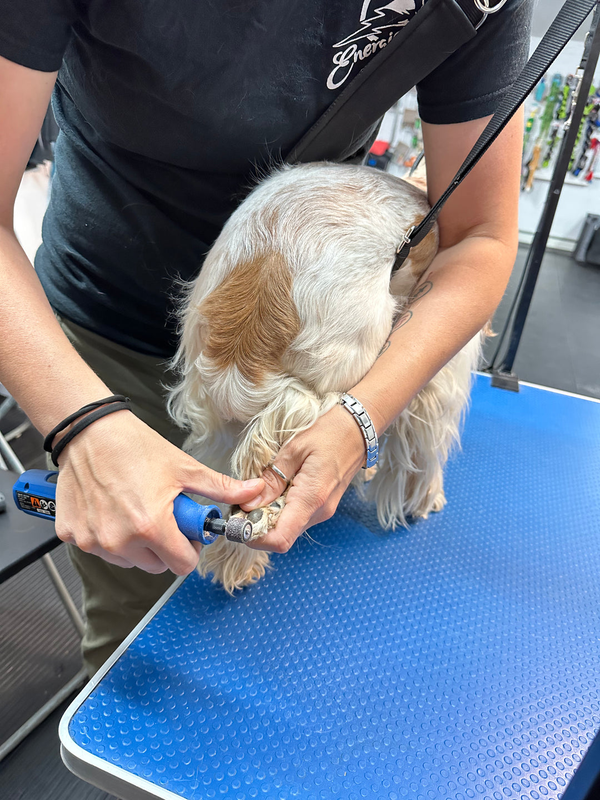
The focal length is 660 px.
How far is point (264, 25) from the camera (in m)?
0.497
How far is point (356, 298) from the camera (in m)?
0.566
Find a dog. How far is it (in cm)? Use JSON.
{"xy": [310, 341], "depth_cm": 55.5}
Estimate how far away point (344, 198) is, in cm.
59.4
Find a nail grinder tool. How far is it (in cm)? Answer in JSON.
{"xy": [184, 510], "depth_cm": 46.9}
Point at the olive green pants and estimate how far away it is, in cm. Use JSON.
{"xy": [96, 574], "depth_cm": 74.5}
